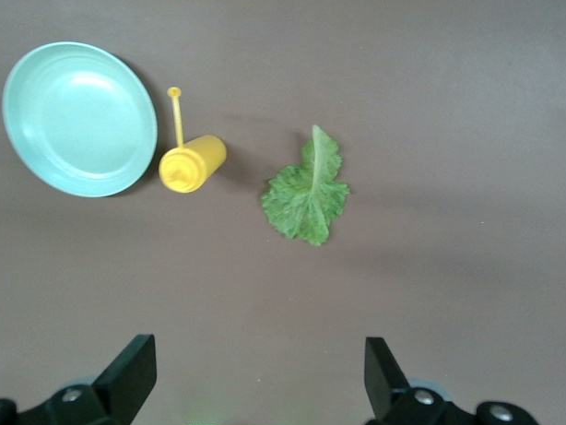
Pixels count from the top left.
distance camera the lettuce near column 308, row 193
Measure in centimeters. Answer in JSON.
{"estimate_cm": 49.8}
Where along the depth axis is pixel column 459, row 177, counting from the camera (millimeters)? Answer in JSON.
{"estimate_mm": 508}
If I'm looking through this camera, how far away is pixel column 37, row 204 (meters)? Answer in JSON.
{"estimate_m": 0.535}
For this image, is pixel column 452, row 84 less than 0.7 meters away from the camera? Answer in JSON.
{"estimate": true}
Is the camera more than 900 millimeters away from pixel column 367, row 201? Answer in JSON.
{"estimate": false}
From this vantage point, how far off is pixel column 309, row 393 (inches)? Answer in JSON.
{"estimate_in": 24.7}
